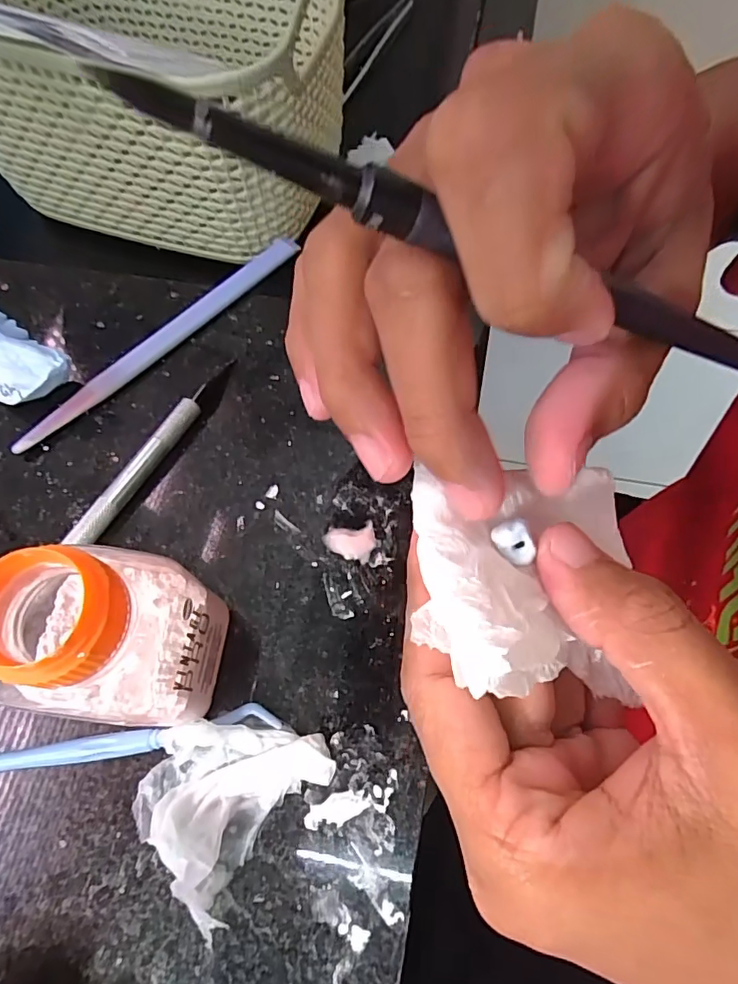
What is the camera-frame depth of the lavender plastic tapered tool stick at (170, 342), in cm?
20.9
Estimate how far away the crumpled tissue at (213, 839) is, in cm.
14.7
